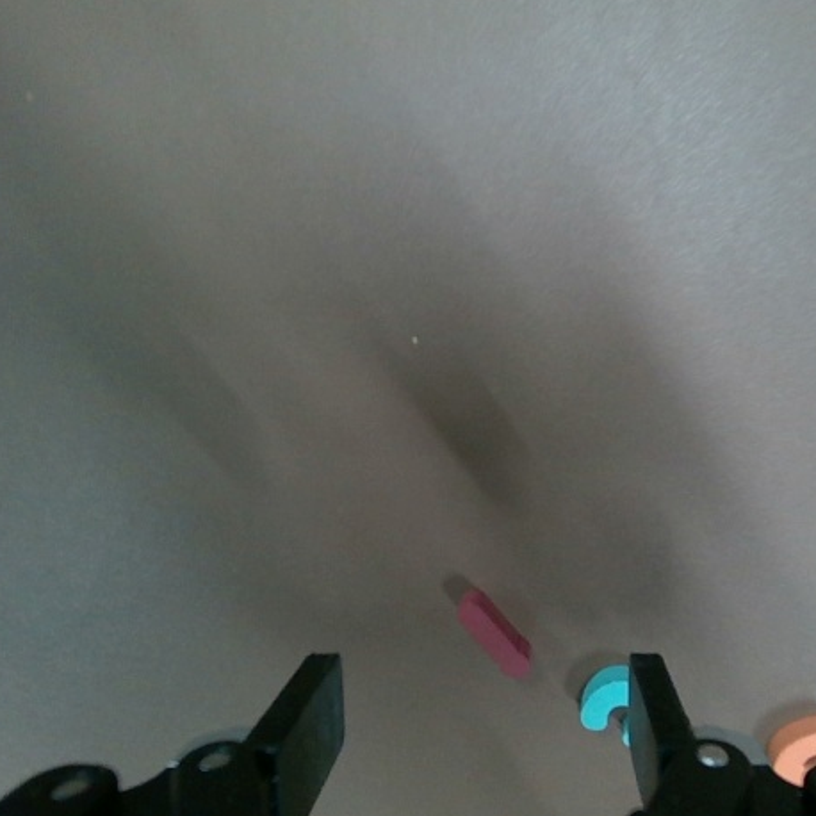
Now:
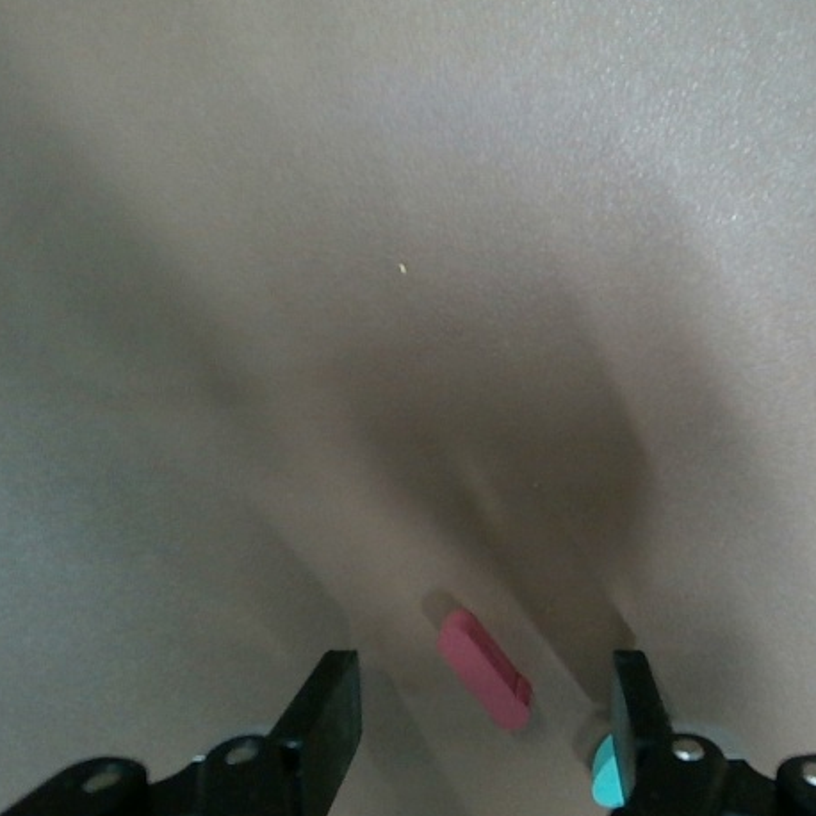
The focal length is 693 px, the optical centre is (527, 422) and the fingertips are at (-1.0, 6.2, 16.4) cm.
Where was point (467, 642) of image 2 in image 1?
[479, 612]
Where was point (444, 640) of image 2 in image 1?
[461, 612]
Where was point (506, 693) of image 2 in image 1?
[512, 650]
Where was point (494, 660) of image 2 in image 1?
[500, 625]
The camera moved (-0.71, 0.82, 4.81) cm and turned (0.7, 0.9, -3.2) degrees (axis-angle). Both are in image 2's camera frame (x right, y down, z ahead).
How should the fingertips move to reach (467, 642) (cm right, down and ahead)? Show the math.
In image 1: (479, 612)
Lens distortion: small
Without the rotation = (479, 612) rotated by (-0.7, -0.9, 3.2) degrees = (457, 618)
Shift in y = 618 - 642 = -24 px
Pixels from centre = 618 - 422 = 196 px
Depth = (focal length * move down - pixels from centre * move ahead) / shift = (693 * 0.82 - 196 * 4.81) / (-24) = (568.26 - 942.76) / (-24) = -374.5 / (-24) = 15.6 cm
Right of the camera = (x - centre x) * depth / focal length = (467 - 527) * 15.6 / 693 = -1.4 cm
Down from the camera = (y - centre y) * depth / focal length = (642 - 422) * 15.6 / 693 = 5.0 cm
From the fingertips = (right, down, depth) - fingertips = (-1.4, 5.0, 15.6) - (-1.0, 6.2, 16.4) = (-0.4, -1.2, -0.8) cm
Would closing now pinch that exact spot? maybe
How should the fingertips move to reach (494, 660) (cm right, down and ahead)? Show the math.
In image 1: (500, 625)
Lens distortion: small
Without the rotation = (500, 625) rotated by (-0.7, -0.9, 3.2) degrees = (477, 632)
Shift in y = 632 - 660 = -28 px
Pixels from centre = 632 - 422 = 210 px
Depth = (focal length * move down - pixels from centre * move ahead) / shift = (693 * 0.82 - 210 * 4.81) / (-28) = (568.26 - 1010.1) / (-28) = -441.84 / (-28) = 15.8 cm
Right of the camera = (x - centre x) * depth / focal length = (494 - 527) * 15.8 / 693 = -0.8 cm
Down from the camera = (y - centre y) * depth / focal length = (660 - 422) * 15.8 / 693 = 5.4 cm
From the fingertips = (right, down, depth) - fingertips = (-0.8, 5.4, 15.8) - (-1.0, 6.2, 16.4) = (0.2, -0.8, -0.6) cm
Would closing now pinch that exact spot? yes
